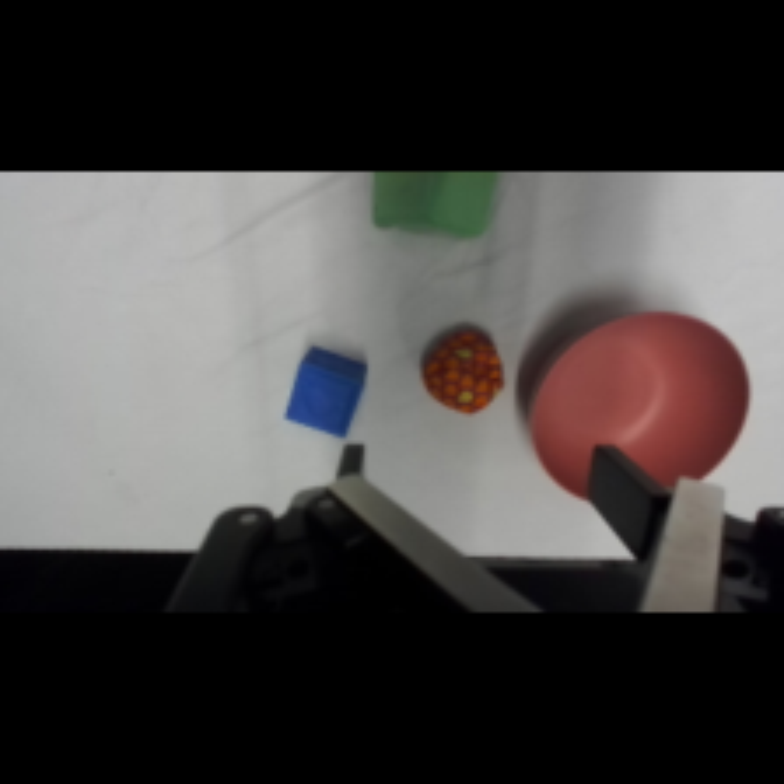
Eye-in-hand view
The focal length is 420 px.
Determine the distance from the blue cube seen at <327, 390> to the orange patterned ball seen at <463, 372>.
11.7 centimeters

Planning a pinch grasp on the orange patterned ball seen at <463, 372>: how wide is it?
6.6 centimeters

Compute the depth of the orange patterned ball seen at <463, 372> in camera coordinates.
35.4 centimeters

